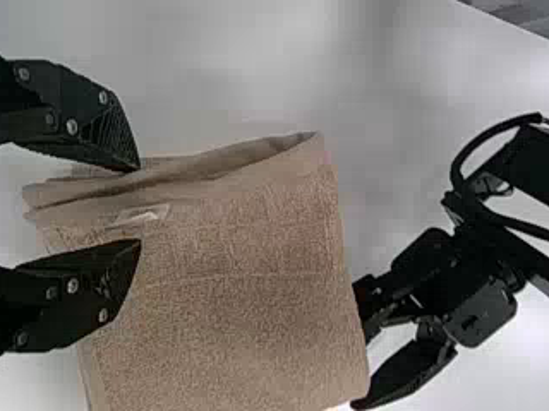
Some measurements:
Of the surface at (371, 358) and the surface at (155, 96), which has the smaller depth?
surface at (155, 96)
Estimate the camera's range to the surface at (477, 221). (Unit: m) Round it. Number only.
0.26
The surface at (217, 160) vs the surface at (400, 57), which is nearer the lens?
surface at (217, 160)
